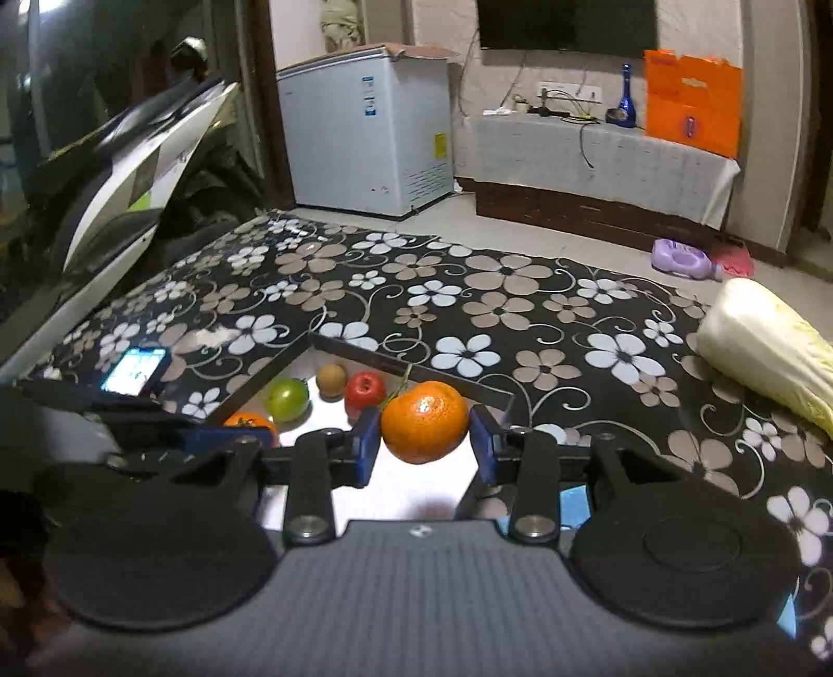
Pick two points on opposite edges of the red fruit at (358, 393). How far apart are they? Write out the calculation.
Physical size ≈ 3.1 cm
Edges: (344, 402), (383, 380)
Size in the image = √((383 - 344)² + (402 - 380)²) = 45 px
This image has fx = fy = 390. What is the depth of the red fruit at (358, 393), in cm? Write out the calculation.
Depth = focal length × physical size / size in the image = 390 × 3.1 / 45 = 26.9 cm
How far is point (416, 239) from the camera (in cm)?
54.6
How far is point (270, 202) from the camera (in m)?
1.390
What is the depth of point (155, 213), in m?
0.892
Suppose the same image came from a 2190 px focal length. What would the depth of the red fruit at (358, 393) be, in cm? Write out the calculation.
Depth = focal length × physical size / size in the image = 2190 × 3.1 / 45 = 150.9 cm
